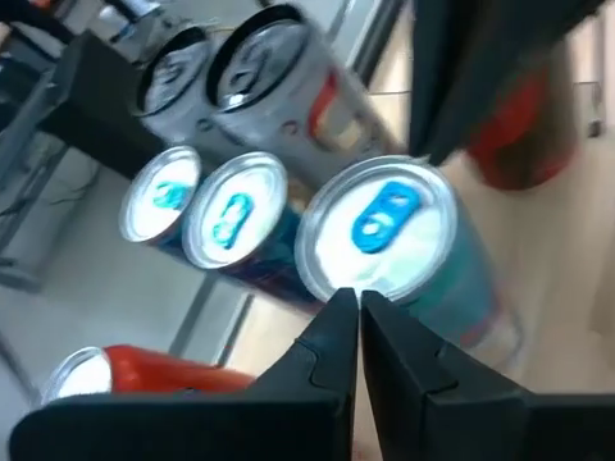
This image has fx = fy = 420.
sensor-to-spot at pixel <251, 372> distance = 29 cm
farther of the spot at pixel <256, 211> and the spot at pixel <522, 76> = The spot at pixel <256, 211>
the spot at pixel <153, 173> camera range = 22 cm
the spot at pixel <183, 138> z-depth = 20 cm
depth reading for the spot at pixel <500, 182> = 23 cm
